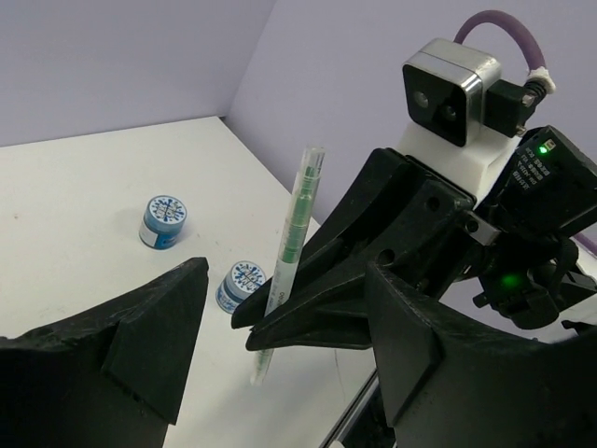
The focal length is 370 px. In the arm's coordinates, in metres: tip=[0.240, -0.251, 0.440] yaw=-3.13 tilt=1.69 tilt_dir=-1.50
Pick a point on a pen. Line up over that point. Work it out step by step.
Pen: pixel (296, 224)
Where the gripper would land: (236, 329)
Error right in the image ≈ -0.001 m
Error up in the image ≈ 0.014 m
Image right, in the arm's axes = (cos(yaw), sin(yaw)) = (cos(-3.13), sin(-3.13)) = (-1.000, -0.012)
Image up, in the arm's axes = (-sin(yaw), cos(yaw)) = (0.012, -1.000)
Move = error right × image right + error up × image up = -0.001 × (-1.000, -0.012) + 0.014 × (0.012, -1.000) = (0.001, -0.014) m
Target = tip + move = (0.240, -0.251) + (0.001, -0.014) = (0.241, -0.265) m
Length of the move = √(0.001² + (-0.014)²) = 0.014 m
Lined up already (within 0.02 m)? 0.014 < 0.02, so yes
